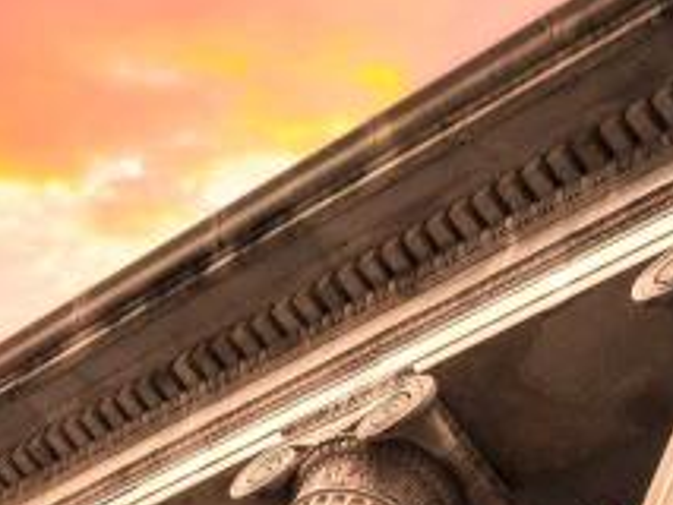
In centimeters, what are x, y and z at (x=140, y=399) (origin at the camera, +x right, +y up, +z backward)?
(-215, -161, -2065)

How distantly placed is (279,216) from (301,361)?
1.52 m

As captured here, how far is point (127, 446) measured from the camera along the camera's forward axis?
20437mm

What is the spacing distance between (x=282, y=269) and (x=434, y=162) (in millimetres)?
2171

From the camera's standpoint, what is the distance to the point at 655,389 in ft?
55.0

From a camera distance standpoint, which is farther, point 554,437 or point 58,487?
point 58,487

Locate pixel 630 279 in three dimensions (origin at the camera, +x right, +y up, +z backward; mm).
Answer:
(2496, -230, -16339)

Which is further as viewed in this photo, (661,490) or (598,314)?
(598,314)

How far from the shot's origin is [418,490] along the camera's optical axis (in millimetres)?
16900

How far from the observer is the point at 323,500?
54.9 ft

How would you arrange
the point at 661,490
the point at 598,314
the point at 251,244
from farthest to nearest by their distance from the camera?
the point at 251,244, the point at 598,314, the point at 661,490

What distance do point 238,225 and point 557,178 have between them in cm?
364

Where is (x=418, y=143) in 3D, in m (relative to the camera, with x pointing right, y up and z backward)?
(0.79, 1.05, -18.34)

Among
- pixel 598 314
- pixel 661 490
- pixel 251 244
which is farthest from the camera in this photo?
pixel 251 244

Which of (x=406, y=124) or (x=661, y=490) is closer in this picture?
(x=661, y=490)

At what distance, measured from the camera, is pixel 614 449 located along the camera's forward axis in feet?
57.4

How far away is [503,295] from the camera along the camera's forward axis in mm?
17283

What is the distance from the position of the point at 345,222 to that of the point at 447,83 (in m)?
1.82

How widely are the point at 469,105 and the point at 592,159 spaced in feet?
4.21

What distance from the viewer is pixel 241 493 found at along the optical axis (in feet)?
58.4

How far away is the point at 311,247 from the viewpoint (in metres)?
19.3

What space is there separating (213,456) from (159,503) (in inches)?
29.7

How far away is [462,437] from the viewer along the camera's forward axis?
1728 cm
